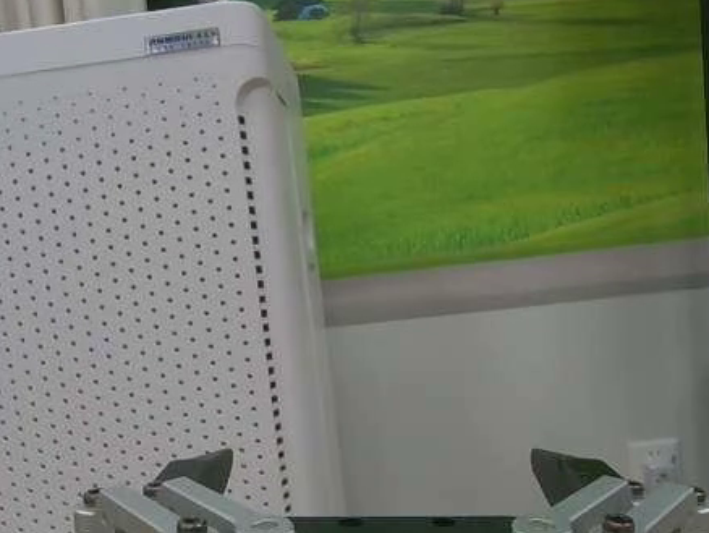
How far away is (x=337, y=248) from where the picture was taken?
44.44 inches

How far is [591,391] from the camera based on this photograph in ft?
3.629

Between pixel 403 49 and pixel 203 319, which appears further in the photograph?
pixel 403 49

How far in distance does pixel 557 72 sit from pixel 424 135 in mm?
243

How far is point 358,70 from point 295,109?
13.54 inches

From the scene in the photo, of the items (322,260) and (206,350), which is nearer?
(206,350)

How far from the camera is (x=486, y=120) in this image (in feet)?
3.622

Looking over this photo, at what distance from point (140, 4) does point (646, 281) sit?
95.6 centimetres

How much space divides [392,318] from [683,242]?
1.679 feet

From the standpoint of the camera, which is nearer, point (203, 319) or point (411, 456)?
point (203, 319)

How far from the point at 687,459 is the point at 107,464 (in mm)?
972

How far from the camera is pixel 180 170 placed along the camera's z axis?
1.979 ft

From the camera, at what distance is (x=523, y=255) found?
110.7 cm

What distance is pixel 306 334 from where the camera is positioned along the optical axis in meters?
0.670

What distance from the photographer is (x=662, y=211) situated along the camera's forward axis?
1088 mm

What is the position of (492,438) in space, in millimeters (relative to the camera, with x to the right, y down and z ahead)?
(247, 307, 1122)

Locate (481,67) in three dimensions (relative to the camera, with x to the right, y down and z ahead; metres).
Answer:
(0.213, -0.334, 1.101)

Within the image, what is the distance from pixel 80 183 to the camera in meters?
0.608

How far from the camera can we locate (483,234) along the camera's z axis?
1.110 meters

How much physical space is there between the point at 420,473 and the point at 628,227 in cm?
56.4

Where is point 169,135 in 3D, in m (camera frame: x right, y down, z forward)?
(-0.173, -0.122, 0.603)
